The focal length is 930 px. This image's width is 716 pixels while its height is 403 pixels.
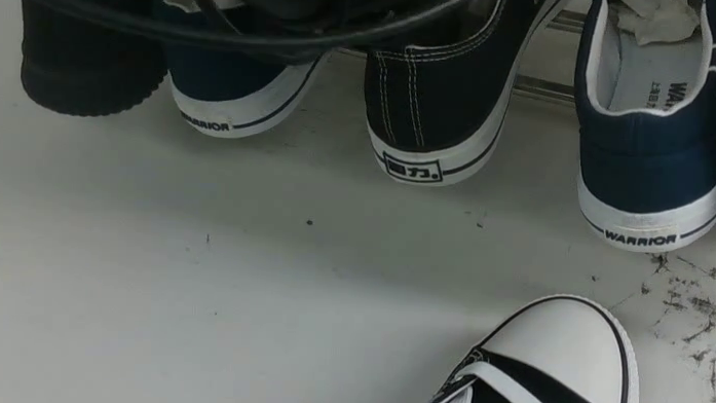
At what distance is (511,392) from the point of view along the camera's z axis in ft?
1.269

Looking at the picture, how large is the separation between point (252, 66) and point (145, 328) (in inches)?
6.44

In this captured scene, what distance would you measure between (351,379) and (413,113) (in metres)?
0.145

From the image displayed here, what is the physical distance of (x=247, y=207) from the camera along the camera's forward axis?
1.970 ft

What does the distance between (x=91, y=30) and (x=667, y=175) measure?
1.113 ft

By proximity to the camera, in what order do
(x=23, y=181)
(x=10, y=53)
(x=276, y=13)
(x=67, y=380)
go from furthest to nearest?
1. (x=10, y=53)
2. (x=23, y=181)
3. (x=67, y=380)
4. (x=276, y=13)

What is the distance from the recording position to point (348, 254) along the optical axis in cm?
55.4

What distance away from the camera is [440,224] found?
0.555 metres

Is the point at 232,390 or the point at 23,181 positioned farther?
the point at 23,181

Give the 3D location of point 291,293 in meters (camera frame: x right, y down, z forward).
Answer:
(-0.038, 0.053, 0.540)

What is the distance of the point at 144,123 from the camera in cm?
68.5

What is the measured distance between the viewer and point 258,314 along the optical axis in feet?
1.755

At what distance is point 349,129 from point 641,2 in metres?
0.219

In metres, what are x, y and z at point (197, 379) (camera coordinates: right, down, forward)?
(-0.087, 0.097, 0.511)

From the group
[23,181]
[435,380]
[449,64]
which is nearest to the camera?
[449,64]

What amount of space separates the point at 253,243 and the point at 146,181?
0.106 meters

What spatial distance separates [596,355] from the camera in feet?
1.322

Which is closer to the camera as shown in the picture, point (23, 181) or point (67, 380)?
point (67, 380)

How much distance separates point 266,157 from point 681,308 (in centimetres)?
29.1

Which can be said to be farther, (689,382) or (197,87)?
(197,87)

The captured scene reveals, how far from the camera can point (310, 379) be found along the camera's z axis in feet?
1.623

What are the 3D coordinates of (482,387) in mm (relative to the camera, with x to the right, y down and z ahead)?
(53, 80, 393)

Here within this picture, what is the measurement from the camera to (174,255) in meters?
0.583
